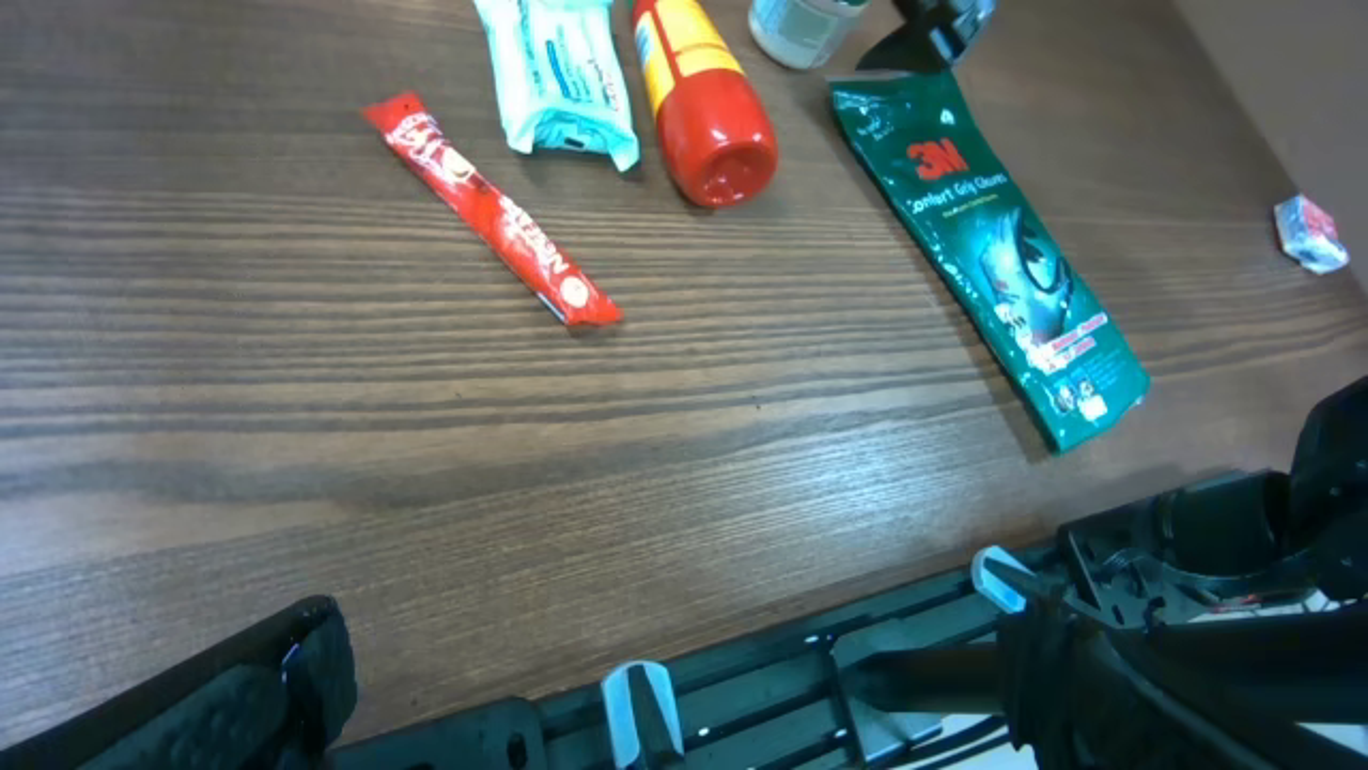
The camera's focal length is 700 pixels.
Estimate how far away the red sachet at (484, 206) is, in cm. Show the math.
True span ≈ 14.8 cm
Edge pixels: (385, 102), (595, 323)
Span in the image = √((595 - 385)² + (323 - 102)²) = 305 px
Depth = focal length × true span / span in the image = 700 × 14.8 / 305 = 34.0 cm
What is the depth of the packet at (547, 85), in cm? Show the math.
True span ≈ 7.0 cm
Edge pixels: (497, 95), (621, 71)
Span in the image = √((621 - 497)² + (95 - 71)²) = 126 px
Depth = focal length × true span / span in the image = 700 × 7.0 / 126 = 38.9 cm
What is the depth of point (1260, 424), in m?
0.547
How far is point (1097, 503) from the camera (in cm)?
43.8
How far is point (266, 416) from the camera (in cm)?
27.2
